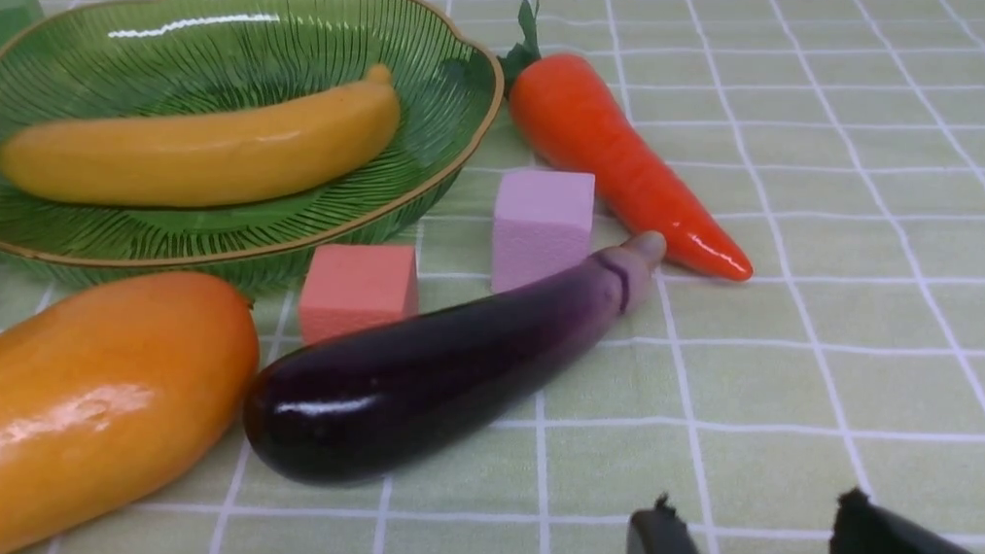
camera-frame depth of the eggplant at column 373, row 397 Maybe 9.7 inches.
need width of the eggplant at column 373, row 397 Approximately 1.5 inches.
